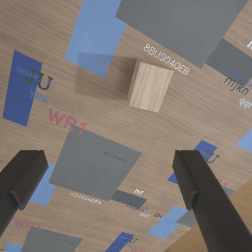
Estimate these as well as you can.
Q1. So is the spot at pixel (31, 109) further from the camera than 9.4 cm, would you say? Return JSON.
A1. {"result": true}

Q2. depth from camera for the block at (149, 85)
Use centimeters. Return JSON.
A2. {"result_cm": 14.9}

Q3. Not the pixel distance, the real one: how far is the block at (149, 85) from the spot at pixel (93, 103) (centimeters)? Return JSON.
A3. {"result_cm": 7.5}

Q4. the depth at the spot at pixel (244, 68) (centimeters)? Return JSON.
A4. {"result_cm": 17.6}

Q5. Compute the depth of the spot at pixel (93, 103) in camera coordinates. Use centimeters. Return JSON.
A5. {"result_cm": 19.2}

